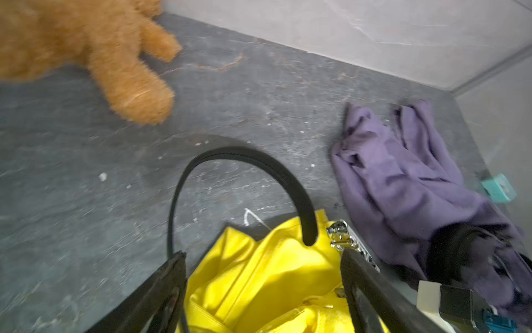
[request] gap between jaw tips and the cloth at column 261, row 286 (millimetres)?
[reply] 165 mm
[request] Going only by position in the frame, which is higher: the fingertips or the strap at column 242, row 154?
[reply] the strap at column 242, row 154
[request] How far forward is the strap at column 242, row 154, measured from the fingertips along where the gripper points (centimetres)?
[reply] 23 cm
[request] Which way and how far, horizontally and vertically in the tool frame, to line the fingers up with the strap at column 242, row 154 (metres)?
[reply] left 0.04 m, then down 0.05 m
